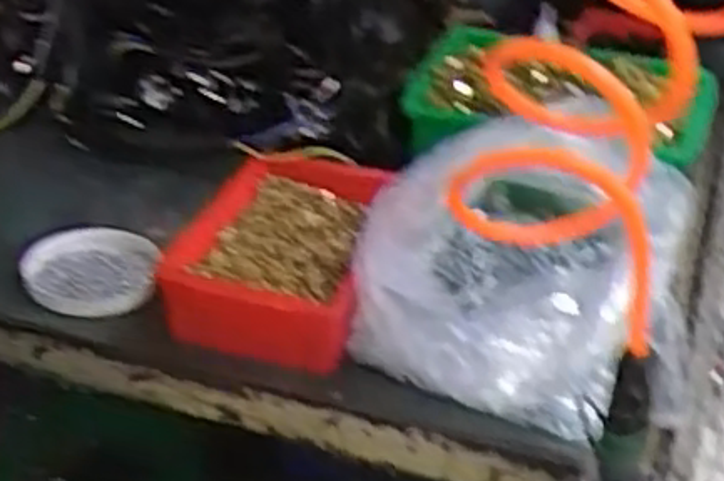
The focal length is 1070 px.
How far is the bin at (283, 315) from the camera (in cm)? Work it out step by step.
Endpoints: (292, 158), (237, 356)
Physical size ~ 15.1 cm
Size in pixels = sqrt((292 - 237)**2 + (356 - 158)**2) = 205 px
Depth = focal length * physical size / size in pixels = 1070 * 15.1 / 205 = 78.8 cm
